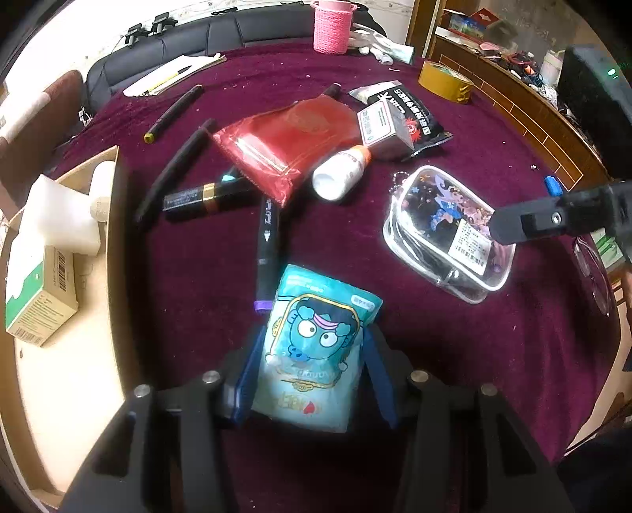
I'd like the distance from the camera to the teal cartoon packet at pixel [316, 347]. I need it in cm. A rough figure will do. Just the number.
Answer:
10
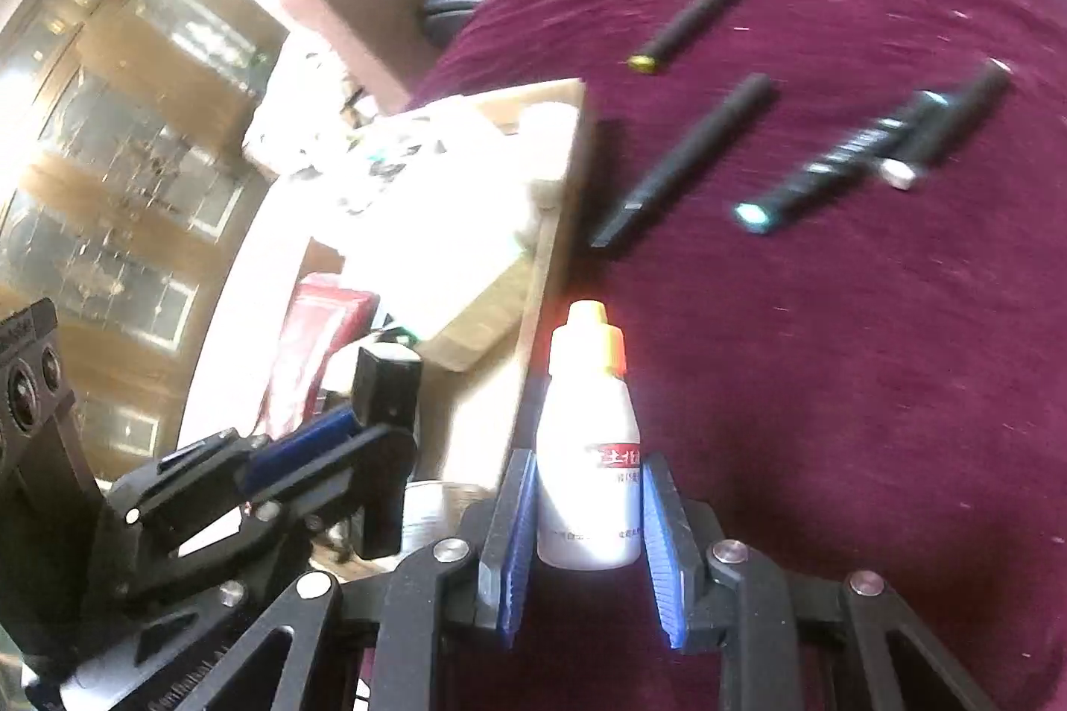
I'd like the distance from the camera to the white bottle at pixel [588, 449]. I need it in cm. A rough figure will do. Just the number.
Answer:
10
